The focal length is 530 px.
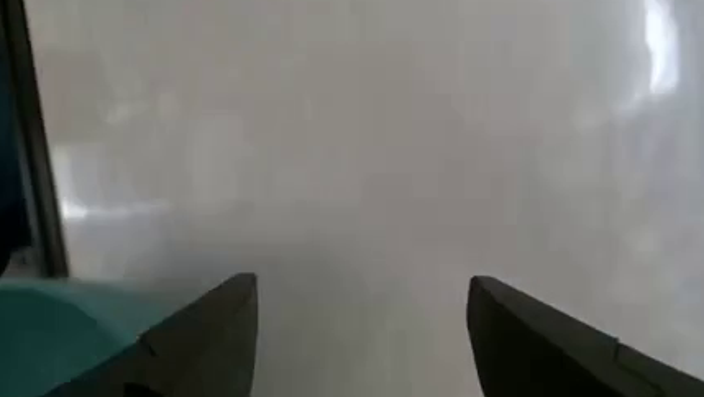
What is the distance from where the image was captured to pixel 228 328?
3.10 inches

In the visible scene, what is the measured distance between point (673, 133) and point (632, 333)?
0.263ft

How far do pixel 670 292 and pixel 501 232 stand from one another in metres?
0.07

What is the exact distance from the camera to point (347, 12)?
247 millimetres

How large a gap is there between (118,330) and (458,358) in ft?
0.48

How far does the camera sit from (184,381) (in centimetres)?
6.2

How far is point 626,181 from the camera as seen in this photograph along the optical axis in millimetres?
218

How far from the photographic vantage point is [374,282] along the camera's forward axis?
0.25 m

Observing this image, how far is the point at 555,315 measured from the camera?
0.09 metres

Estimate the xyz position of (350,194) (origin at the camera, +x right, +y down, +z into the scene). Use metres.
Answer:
(-0.001, -0.002, 0.249)

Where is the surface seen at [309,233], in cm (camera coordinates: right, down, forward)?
(-2.1, 1.7, 25.5)

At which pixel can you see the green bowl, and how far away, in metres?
[12, 340], 0.246 metres

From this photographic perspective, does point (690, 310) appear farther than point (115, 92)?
No

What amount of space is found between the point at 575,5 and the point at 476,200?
0.09 meters

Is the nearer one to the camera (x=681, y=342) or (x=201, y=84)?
(x=681, y=342)

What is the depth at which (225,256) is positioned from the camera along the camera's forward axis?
10.54 inches

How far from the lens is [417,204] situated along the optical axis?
0.24m

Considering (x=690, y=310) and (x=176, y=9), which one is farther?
(x=176, y=9)
